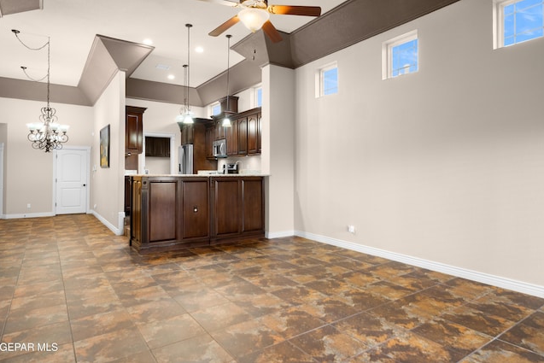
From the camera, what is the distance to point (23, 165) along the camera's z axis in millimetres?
8711

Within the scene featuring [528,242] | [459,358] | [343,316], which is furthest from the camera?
[528,242]

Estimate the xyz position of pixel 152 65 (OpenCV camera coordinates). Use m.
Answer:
(-2.64, -2.56, 7.33)

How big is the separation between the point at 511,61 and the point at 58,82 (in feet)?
31.6

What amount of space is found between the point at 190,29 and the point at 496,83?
445 cm

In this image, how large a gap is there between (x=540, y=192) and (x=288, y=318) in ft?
8.73

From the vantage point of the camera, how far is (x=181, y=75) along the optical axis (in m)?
8.08

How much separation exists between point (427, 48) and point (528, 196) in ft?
6.73

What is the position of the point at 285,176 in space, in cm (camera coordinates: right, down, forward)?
(25, -9, 613)

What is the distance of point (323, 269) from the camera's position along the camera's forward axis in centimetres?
405

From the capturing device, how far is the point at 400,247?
441 cm

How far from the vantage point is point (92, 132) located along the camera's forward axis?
31.1 feet

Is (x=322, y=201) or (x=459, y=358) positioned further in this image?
(x=322, y=201)

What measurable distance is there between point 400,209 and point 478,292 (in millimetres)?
1384

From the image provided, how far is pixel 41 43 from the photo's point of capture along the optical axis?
616 cm

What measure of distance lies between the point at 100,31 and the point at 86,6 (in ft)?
2.77

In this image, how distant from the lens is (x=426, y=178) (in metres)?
4.10

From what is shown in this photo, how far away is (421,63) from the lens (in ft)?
13.6

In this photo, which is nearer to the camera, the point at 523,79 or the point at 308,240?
the point at 523,79

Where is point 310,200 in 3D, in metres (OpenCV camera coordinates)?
(0.68, 0.33, 5.89)

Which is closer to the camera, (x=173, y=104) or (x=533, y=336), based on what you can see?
(x=533, y=336)

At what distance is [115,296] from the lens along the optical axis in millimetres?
3121

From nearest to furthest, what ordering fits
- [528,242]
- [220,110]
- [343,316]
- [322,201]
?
[343,316] → [528,242] → [322,201] → [220,110]
